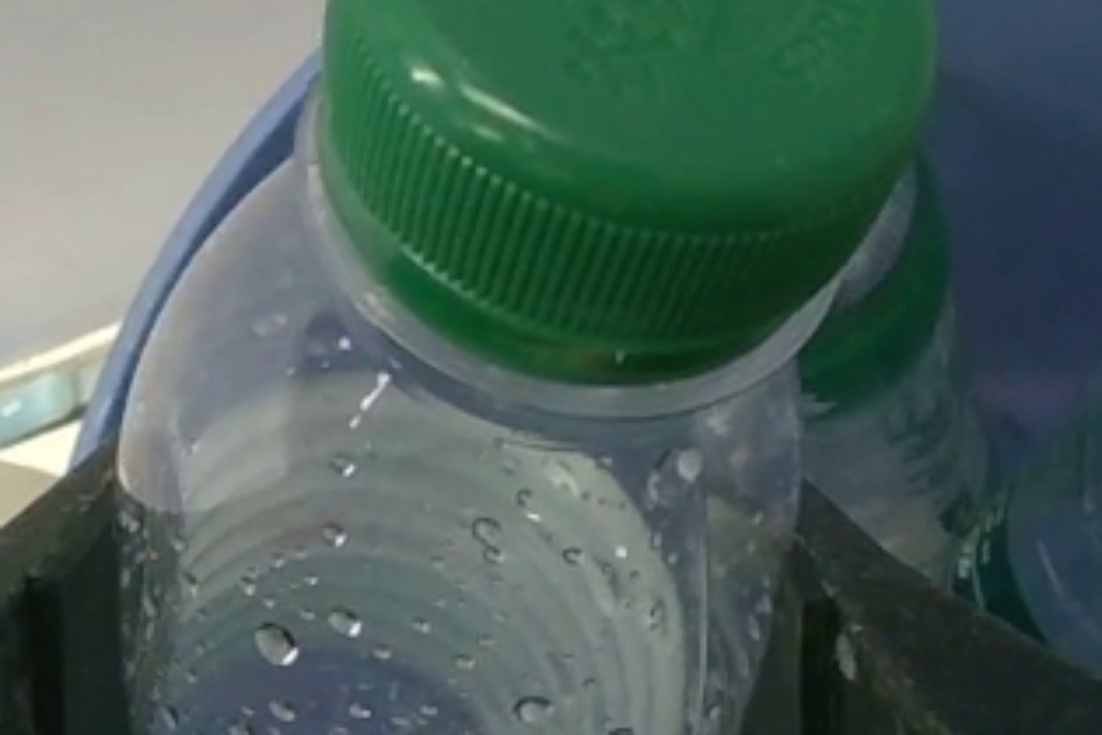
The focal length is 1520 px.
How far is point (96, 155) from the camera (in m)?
0.55
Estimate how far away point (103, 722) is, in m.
0.11
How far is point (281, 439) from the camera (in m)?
0.11
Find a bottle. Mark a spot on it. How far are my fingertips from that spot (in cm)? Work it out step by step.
Where the fingertips would meet: at (441, 464), depth ≈ 14.9 cm
Bottle: at (463, 390), depth ≈ 9.9 cm
Forward = object depth − fingertip depth = 9.9 − 14.9 = -5.0 cm
Right of the fingertips ≈ 0.4 cm
Down from the fingertips ≈ -1.1 cm
Total distance = √(forward² + right² + down²) = √((-5.0)² + 0.4² + (-1.1)²) = 5.1 cm
